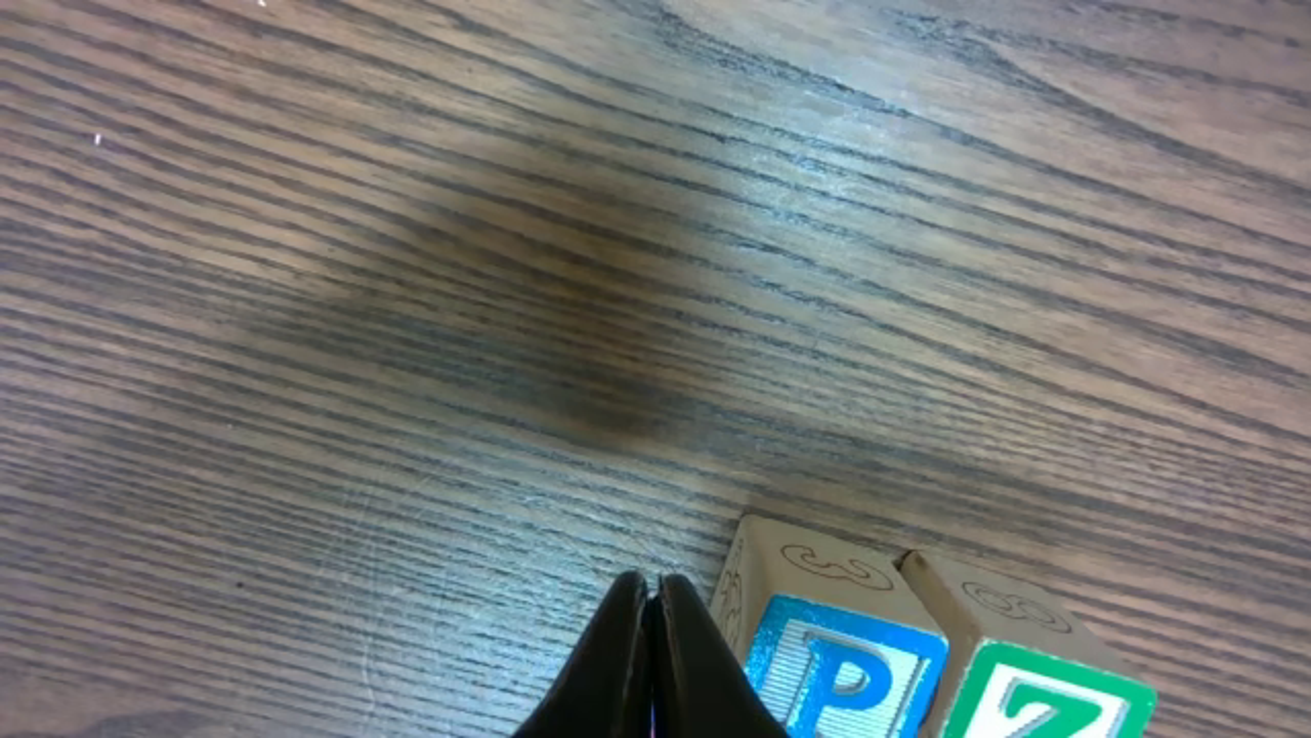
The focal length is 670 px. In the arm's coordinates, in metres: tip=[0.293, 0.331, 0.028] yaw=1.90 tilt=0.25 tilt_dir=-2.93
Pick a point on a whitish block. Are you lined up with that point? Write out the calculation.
Whitish block: at (830, 632)
Going straight down, the gripper lands at: (644, 514)
Gap right in the picture ≈ 0.027 m
Gap up in the picture ≈ -0.006 m
Picture right, in the arm's axes = (cos(yaw), sin(yaw)) = (cos(1.90), sin(1.90)) = (-0.323, 0.946)
Picture up, in the arm's axes = (-sin(yaw), cos(yaw)) = (-0.946, -0.323)
Move = gap right · picture right + gap up · picture up = 0.027 · (-0.323, 0.946) + (-0.006) · (-0.946, -0.323) = (-0.003, 0.027) m
Target = tip + move = (0.293, 0.331) + (-0.003, 0.027) = (0.290, 0.358) m
Distance to move = √((-0.003)² + 0.027²) = 0.027 m
Lined up (within 0.02 m)? 0.027 ≥ 0.02, so no
